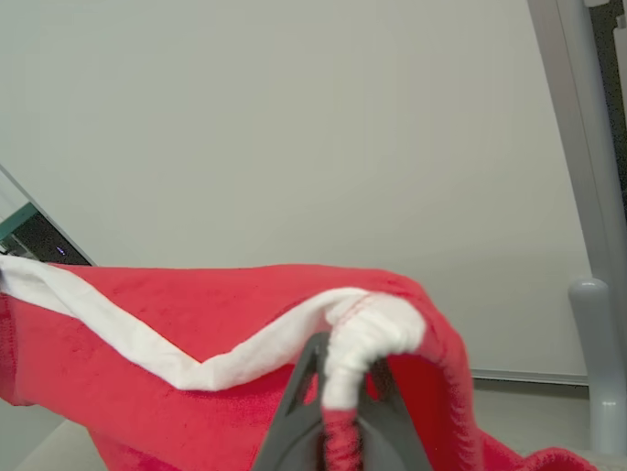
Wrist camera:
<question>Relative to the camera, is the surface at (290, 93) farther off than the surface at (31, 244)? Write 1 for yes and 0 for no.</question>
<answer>0</answer>
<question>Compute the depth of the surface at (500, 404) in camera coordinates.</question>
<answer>0.574 m or so.</answer>
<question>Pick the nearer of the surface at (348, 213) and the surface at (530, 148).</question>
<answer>I'd say the surface at (530, 148).</answer>
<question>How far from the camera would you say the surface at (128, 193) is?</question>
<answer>0.768 m or so.</answer>
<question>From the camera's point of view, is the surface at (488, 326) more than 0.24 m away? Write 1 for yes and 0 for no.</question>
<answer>1</answer>
